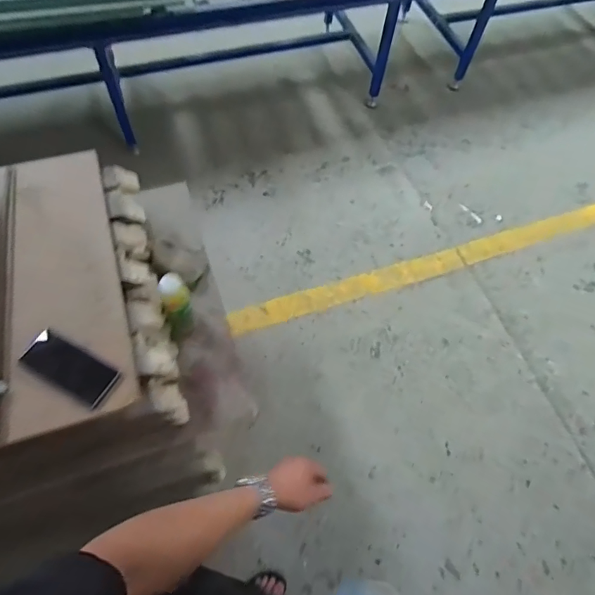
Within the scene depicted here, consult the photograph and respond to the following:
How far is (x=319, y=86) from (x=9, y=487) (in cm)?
224.4

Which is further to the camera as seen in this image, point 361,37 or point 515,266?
point 361,37

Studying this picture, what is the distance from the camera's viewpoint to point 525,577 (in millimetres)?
1343

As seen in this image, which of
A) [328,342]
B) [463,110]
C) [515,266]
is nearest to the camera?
[328,342]

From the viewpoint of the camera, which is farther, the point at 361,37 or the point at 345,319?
the point at 361,37

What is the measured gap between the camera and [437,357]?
1672mm

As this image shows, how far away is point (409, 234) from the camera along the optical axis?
1944mm

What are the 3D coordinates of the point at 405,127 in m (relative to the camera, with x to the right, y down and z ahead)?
(0.580, -0.913, 2.326)

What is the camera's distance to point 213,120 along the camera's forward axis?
2.254m

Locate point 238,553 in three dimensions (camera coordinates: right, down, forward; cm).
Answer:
(-17.7, 77.1, 130.6)

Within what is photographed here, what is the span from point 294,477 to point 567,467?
129.2 cm

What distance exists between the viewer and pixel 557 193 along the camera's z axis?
2099 millimetres

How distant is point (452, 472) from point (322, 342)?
64.2 cm

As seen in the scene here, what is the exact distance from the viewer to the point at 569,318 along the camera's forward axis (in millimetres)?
1760

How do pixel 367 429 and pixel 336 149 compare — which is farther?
pixel 336 149

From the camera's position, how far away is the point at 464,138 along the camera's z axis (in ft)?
7.602

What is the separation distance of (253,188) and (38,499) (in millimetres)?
1513

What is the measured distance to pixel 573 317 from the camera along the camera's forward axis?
175.6 centimetres

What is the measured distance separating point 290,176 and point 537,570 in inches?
70.86

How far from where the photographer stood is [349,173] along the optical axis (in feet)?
6.823

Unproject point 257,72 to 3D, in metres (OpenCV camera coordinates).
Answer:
(-0.222, -1.231, 2.371)

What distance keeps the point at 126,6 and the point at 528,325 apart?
1.967 m

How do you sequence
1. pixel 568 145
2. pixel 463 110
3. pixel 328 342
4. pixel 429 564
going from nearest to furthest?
pixel 429 564 < pixel 328 342 < pixel 568 145 < pixel 463 110
